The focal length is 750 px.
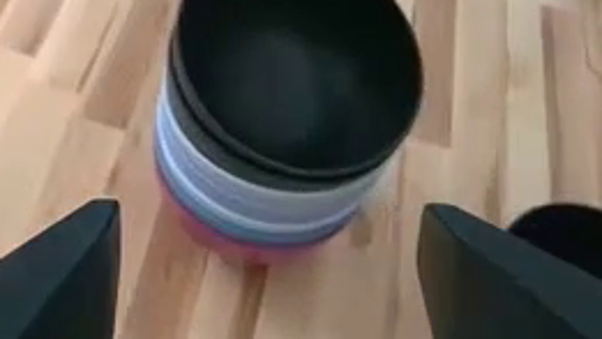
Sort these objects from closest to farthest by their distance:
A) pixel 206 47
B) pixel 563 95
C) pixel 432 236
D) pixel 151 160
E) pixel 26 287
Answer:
pixel 26 287, pixel 432 236, pixel 206 47, pixel 151 160, pixel 563 95

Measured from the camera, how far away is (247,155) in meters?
0.394

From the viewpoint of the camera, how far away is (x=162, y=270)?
1.746 ft

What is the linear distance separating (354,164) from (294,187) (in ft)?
0.113

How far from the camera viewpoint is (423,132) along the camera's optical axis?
0.667 m

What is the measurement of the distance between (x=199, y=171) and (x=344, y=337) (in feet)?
0.626

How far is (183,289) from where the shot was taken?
0.530 m

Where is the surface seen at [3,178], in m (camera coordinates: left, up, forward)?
(0.220, -0.007, 0.533)

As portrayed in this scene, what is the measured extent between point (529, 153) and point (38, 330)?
2.154ft

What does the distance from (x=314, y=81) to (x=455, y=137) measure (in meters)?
0.285

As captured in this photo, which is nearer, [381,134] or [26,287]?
[26,287]

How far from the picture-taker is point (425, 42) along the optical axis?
2.389ft

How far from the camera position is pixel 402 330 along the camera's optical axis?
1.843ft

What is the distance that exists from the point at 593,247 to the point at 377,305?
162mm

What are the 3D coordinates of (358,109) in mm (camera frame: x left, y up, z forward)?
(-30, 33, 415)

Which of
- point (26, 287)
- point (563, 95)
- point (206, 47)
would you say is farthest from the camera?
point (563, 95)

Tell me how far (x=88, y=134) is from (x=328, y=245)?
20.4cm

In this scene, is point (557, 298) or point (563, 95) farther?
point (563, 95)

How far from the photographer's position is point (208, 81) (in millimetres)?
394

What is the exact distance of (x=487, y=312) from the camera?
0.088 metres

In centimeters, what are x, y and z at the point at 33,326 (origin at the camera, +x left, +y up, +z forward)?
(2.6, -1.5, 7.0)

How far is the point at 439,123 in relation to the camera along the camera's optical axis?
2.226ft

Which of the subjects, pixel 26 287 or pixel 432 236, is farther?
pixel 432 236
